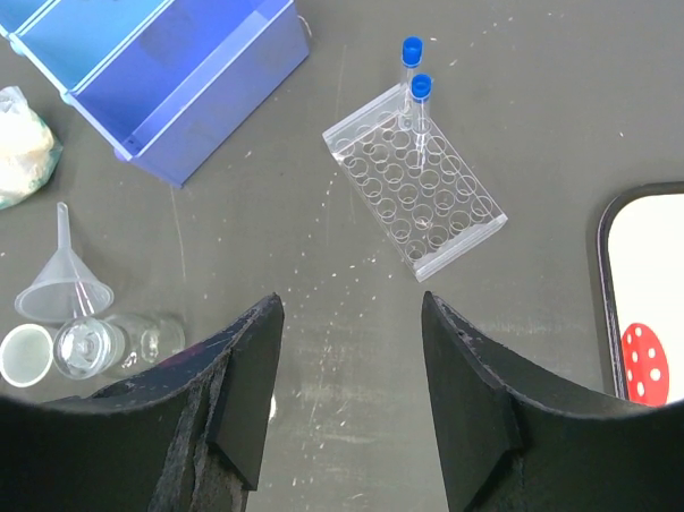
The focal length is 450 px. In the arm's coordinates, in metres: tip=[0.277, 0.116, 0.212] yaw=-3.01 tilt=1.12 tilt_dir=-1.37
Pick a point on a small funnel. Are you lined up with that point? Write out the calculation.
Small funnel: at (62, 280)
Where the gripper would land, going straight down: (389, 332)
Offset right in the picture: about -0.240 m
Offset up in the picture: about 0.035 m
Picture right, in the arm's axes = (cos(yaw), sin(yaw)) = (cos(-3.01), sin(-3.01)) = (-0.991, -0.131)
Picture up, in the arm's axes = (-sin(yaw), cos(yaw)) = (0.131, -0.991)
Move = offset right * picture right + offset up * picture up = -0.240 * (-0.991, -0.131) + 0.035 * (0.131, -0.991) = (0.242, -0.003) m
Goal = tip + move = (0.277, 0.116) + (0.242, -0.003) = (0.519, 0.113) m
Length of the move = sqrt(0.242^2 + (-0.003)^2) = 0.242 m
Lined up (within 0.02 m)? 0.242 >= 0.02, so no
